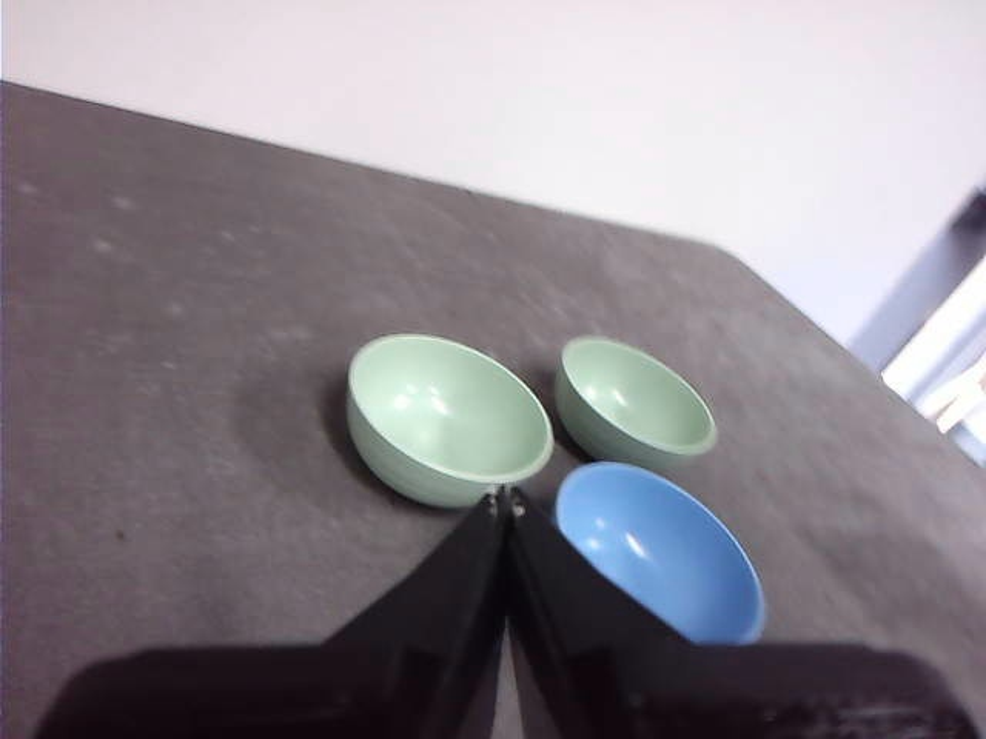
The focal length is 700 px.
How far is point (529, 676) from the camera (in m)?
0.100
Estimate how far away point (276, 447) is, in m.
0.428
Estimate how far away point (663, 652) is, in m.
0.058
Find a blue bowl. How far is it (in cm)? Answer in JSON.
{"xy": [660, 551], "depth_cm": 47.2}
